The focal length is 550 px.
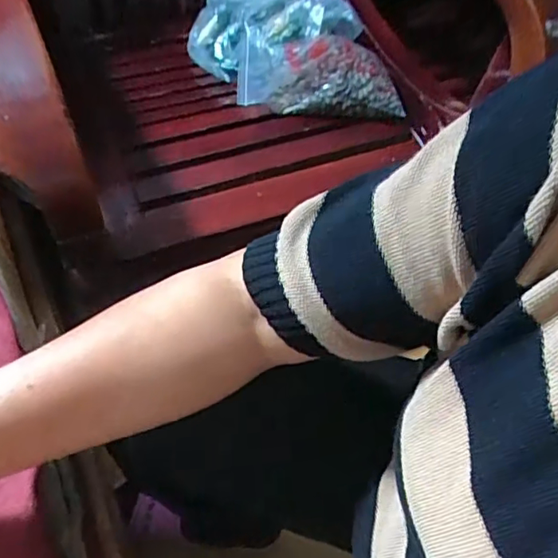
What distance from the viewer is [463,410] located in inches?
10.93

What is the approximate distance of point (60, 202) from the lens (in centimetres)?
48.8

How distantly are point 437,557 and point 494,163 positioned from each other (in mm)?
199

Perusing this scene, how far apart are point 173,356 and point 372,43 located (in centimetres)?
71.0

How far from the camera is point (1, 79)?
46.1 cm

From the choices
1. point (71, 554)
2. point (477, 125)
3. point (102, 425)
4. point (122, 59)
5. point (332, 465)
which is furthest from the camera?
point (122, 59)

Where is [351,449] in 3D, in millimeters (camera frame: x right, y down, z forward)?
(66, 153, 495)

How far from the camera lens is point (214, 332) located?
0.345 meters

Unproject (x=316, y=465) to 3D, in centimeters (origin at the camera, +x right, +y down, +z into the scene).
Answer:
(3.3, 16.7, 49.3)

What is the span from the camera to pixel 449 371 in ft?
0.934

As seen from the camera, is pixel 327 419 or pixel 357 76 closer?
pixel 327 419

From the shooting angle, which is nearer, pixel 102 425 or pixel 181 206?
pixel 102 425

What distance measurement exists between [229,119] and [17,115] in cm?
35.3

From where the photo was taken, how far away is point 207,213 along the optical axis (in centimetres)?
67.4

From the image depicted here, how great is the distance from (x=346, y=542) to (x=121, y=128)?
0.751m

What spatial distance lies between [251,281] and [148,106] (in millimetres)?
522

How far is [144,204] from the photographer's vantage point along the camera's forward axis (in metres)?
0.662

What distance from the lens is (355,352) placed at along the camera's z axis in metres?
0.334

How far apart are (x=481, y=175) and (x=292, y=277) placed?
11.8 centimetres

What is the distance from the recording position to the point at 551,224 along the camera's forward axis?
226 millimetres

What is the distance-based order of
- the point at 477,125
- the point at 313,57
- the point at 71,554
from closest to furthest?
the point at 477,125 → the point at 71,554 → the point at 313,57

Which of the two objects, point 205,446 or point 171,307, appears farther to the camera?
point 205,446

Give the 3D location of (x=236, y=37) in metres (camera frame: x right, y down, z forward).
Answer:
(-0.061, -0.347, 0.788)
